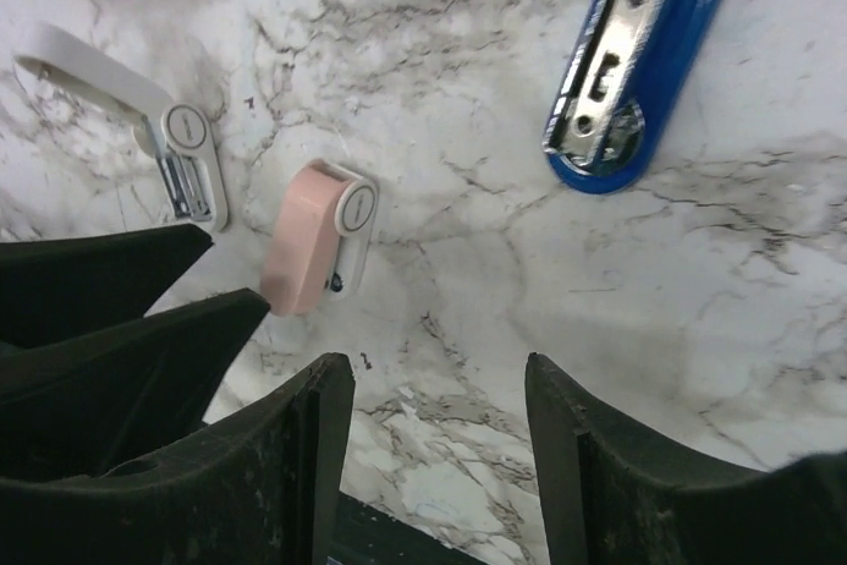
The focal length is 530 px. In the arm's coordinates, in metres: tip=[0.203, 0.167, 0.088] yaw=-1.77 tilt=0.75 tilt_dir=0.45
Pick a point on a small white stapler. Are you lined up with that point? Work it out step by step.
Small white stapler: pixel (54, 55)
Spot straight below the gripper: (536, 295)
Error right in the image ≈ -0.181 m
Error up in the image ≈ 0.094 m
Image right, in the arm's axes = (cos(yaw), sin(yaw)) = (cos(-1.77), sin(-1.77)) = (-0.198, -0.980)
Image up, in the arm's axes = (-sin(yaw), cos(yaw)) = (0.980, -0.198)
Move = error right · image right + error up · image up = -0.181 · (-0.198, -0.980) + 0.094 · (0.980, -0.198) = (0.128, 0.159) m
New position = tip + move = (0.203, 0.167) + (0.128, 0.159) = (0.331, 0.326) m
Distance to move = √(0.128² + 0.159²) = 0.204 m
Lined up (within 0.02 m)? 0.204 ≥ 0.02, so no
